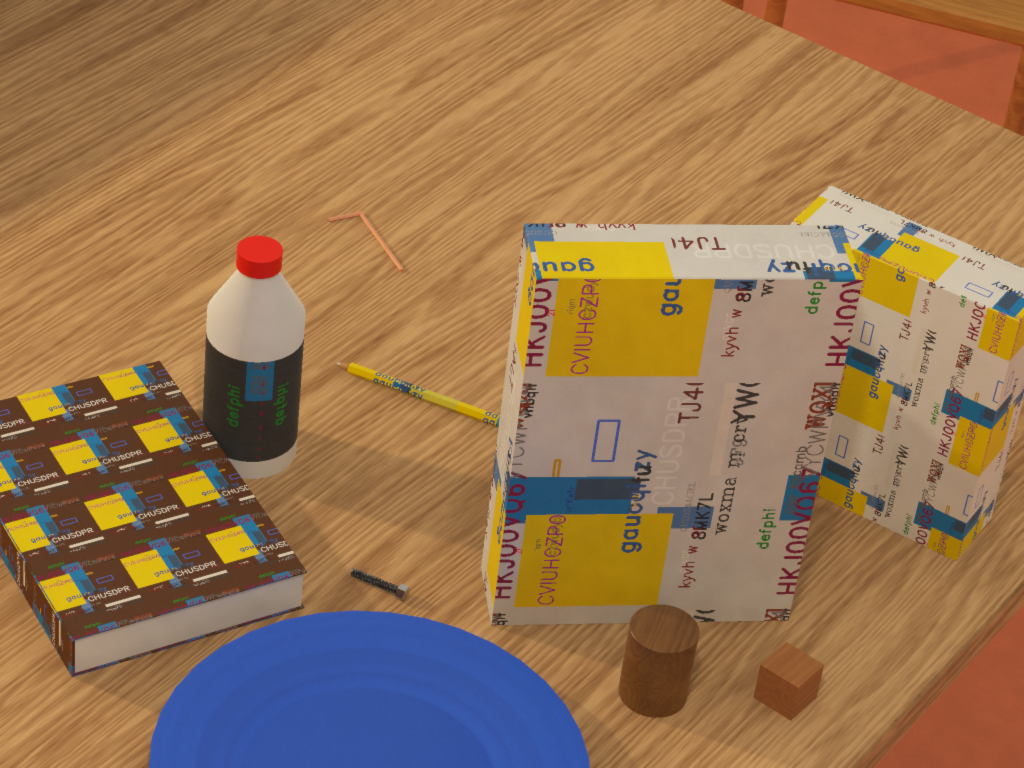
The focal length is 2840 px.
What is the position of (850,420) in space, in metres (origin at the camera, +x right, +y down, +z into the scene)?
(0.229, 0.025, 1.919)

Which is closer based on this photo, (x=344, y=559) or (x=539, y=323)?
(x=539, y=323)

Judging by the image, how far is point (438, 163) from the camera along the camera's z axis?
224.4 centimetres

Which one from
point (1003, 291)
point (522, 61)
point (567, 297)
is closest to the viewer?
point (567, 297)

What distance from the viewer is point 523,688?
176.9 centimetres

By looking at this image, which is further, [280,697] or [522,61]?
[522,61]

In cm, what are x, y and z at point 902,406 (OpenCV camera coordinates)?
(26.0, 1.5, 188.8)

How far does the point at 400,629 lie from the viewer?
5.901 feet

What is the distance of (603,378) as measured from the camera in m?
1.715

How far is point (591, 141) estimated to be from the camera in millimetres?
2290

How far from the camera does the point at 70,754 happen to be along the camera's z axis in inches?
67.28

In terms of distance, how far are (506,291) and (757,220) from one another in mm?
231

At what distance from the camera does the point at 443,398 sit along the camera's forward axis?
2.000 meters

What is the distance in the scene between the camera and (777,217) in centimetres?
223.2

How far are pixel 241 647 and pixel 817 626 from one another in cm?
38.2

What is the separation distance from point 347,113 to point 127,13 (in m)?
0.227

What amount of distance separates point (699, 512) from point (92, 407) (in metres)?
0.425
